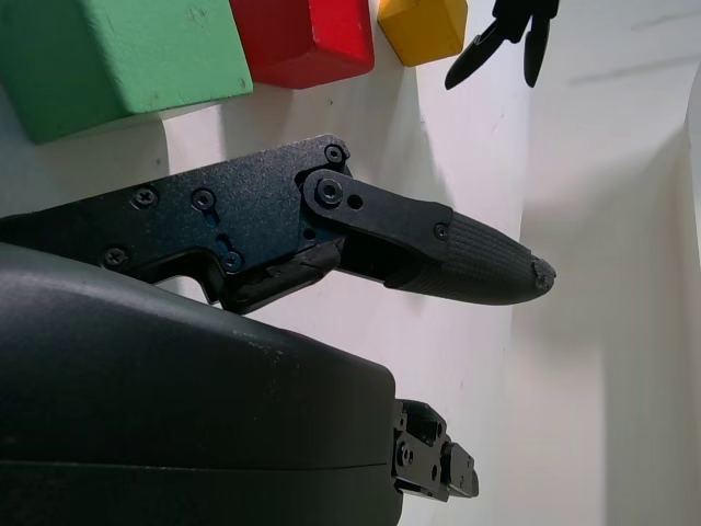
How far off is the green block @ column 122, row 49 from whoever took this picture in centimeters? No need to be exact.
Answer:
About 10 centimetres
Is it the case that the yellow block @ column 424, row 25 lies farther from the camera than the red block @ column 301, row 38? Reply YES or NO.
Answer:
YES
How much greater is the camera distance to the point at column 214, row 113 than to the point at column 257, row 241 in centimeters? No need to be exact.
Answer:
About 9 centimetres
